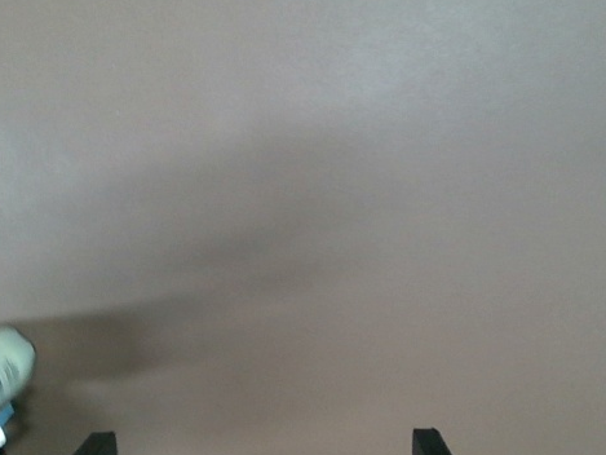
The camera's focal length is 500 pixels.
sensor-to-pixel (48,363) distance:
550 millimetres
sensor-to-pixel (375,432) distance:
553 millimetres
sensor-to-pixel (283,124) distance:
480 millimetres
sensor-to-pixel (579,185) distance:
481 millimetres
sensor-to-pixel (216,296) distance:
524 millimetres
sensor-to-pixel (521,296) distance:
509 millimetres
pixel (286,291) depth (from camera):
520 millimetres
